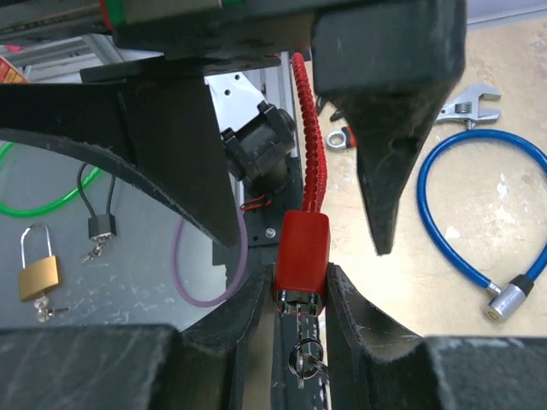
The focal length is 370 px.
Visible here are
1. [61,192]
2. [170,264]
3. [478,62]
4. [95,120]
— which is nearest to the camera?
[95,120]

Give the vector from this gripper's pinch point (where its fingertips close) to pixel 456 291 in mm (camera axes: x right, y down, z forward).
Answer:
(204, 74, 268)

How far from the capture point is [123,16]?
75 mm

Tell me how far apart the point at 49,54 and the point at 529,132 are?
0.888 metres

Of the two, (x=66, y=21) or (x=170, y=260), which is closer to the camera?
(x=66, y=21)

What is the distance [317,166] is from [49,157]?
623mm

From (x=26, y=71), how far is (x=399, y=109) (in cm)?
89.3

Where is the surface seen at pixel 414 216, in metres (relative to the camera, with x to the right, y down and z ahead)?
(0.182, 0.015, 0.466)

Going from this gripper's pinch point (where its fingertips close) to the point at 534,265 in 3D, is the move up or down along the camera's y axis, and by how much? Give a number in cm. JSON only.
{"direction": "down", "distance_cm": 4.1}

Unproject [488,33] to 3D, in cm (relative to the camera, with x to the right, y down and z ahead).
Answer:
(34.4, -27.5, 56.4)

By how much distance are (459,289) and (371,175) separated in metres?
0.374

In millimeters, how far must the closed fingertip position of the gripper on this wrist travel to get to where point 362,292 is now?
320

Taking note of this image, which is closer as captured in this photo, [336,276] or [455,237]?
[336,276]

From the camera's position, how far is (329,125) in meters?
0.555

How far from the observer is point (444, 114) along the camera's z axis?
508 mm

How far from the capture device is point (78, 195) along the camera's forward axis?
1.940ft

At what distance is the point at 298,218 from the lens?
13.5cm

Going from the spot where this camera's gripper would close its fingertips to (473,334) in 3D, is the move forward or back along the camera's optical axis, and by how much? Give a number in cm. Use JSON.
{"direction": "forward", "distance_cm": 24.5}

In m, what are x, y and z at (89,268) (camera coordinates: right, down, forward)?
(-0.254, 0.088, 0.535)

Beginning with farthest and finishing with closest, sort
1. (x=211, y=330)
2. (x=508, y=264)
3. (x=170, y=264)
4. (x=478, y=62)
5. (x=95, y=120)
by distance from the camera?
(x=478, y=62) → (x=170, y=264) → (x=508, y=264) → (x=95, y=120) → (x=211, y=330)

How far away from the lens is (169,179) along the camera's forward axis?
0.143 metres

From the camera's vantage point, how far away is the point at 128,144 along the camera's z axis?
125 millimetres

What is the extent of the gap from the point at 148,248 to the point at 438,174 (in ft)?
1.340

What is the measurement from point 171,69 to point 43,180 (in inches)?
23.18

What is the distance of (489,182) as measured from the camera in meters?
0.461

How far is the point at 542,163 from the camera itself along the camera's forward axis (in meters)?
0.448

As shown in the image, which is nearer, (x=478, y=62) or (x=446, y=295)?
(x=446, y=295)
